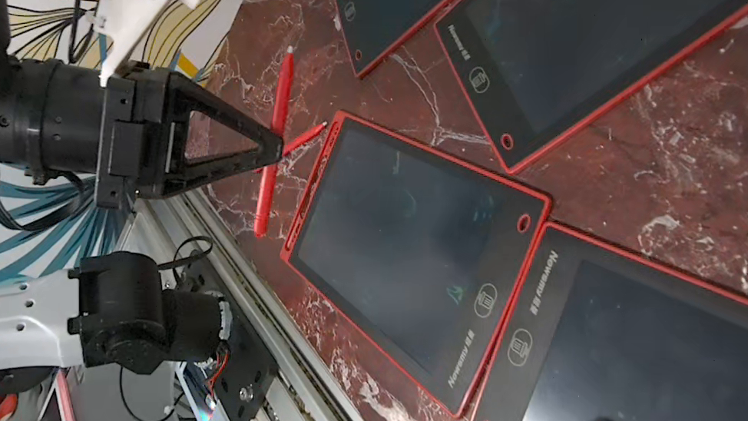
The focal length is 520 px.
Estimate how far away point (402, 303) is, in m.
0.38
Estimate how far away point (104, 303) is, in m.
0.43
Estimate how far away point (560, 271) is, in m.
0.30
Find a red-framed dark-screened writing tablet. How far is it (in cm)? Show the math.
Position in the image: (410, 239)
Endpoints: (368, 337), (445, 154)
Span in the image = sqrt((445 - 368)^2 + (337 - 154)^2) = 199 px
Physical span ≈ 14.2 cm
Distance = focal length * physical span / span in the image = 520 * 14.2 / 199 = 37.1 cm
